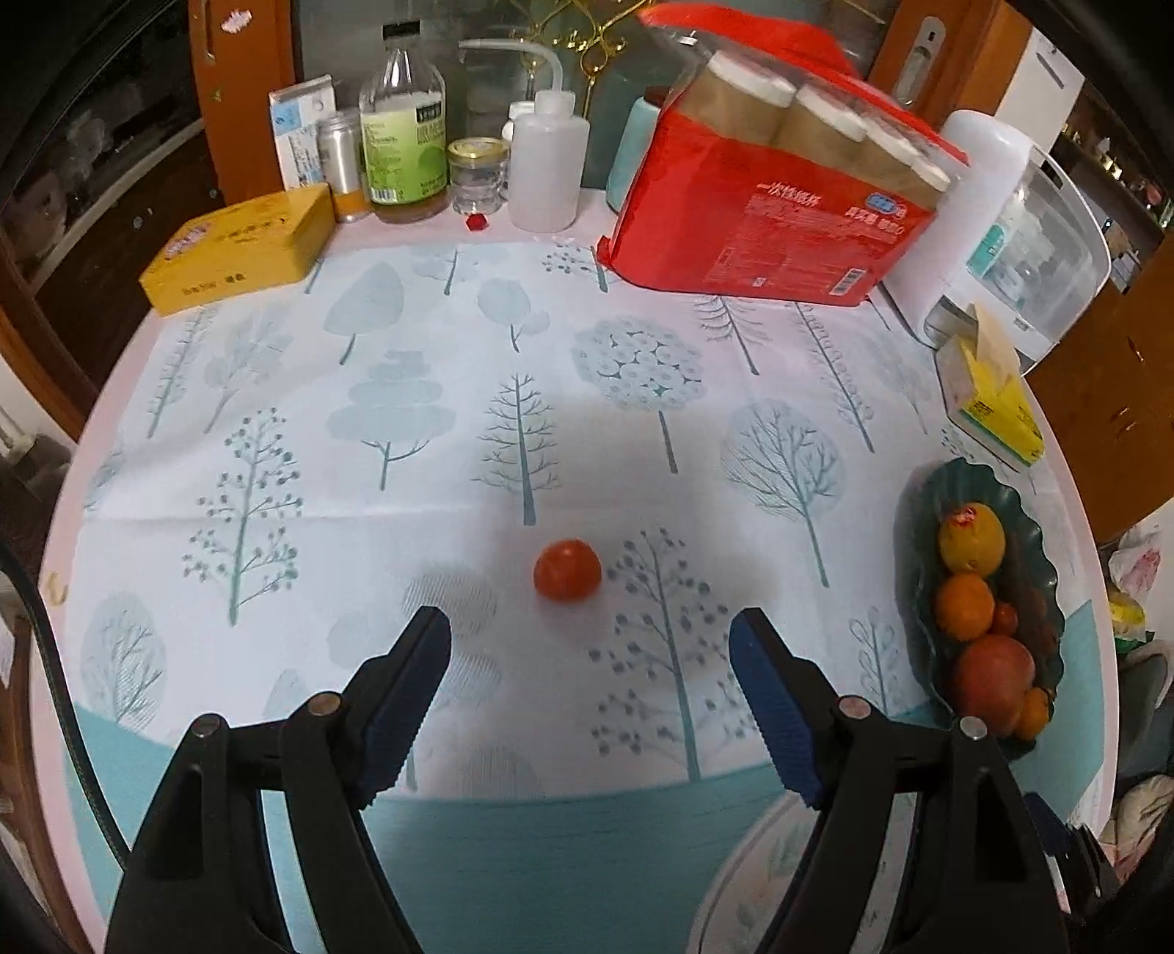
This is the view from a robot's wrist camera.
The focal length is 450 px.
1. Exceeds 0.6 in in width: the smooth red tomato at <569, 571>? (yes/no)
yes
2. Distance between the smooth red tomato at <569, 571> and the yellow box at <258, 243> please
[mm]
They're about 346 mm apart.
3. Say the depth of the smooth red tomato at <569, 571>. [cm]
Its depth is about 19.4 cm.
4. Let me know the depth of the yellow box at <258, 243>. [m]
Roughly 0.245 m from the viewpoint.
